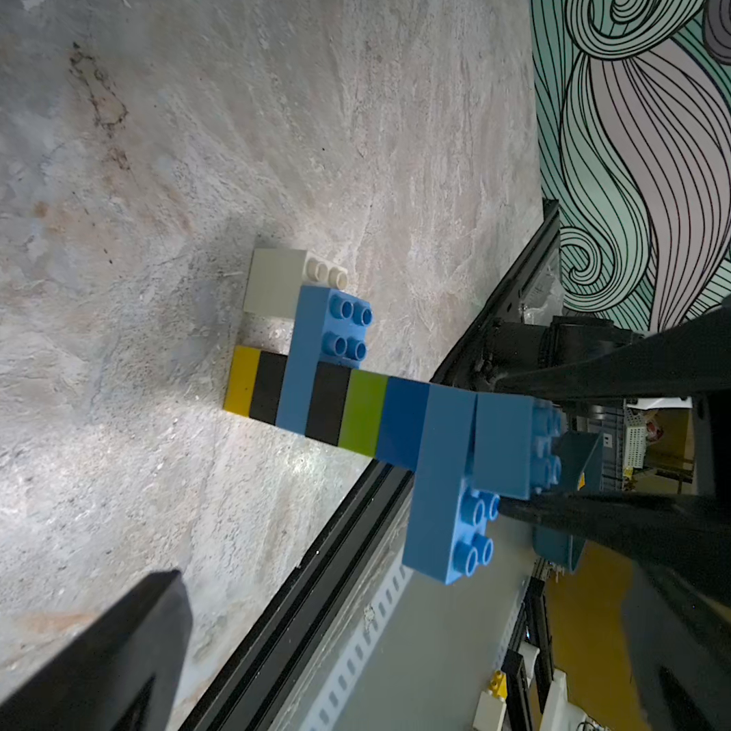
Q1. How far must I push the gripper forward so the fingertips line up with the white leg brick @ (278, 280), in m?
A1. Looks like 0.157 meters.

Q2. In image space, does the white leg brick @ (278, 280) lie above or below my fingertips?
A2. The white leg brick @ (278, 280) appears above the fingertips in the frame.

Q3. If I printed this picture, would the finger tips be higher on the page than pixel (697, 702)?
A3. Yes.

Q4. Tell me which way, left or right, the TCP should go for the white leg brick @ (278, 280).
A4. Left!

